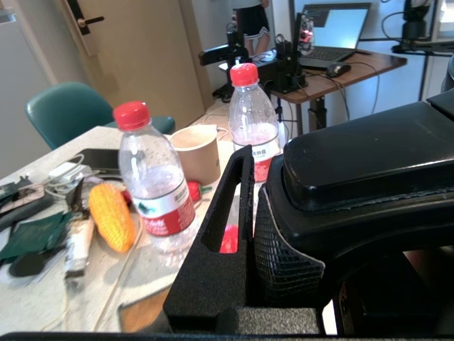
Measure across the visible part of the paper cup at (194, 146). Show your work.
True size ≈ 9.6 cm
Edge pixels: (193, 126), (197, 181)
Size in pixels = sqrt((197 - 193)^2 + (181 - 126)^2) = 55 px
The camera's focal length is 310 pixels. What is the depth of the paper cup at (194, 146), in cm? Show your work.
Distance = focal length * true size / size in pixels = 310 * 9.6 / 55 = 54.1 cm
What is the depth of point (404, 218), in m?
0.06
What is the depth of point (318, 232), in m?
0.07
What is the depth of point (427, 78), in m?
1.49
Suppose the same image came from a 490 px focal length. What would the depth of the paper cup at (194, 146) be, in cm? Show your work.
Distance = focal length * true size / size in pixels = 490 * 9.6 / 55 = 85.5 cm
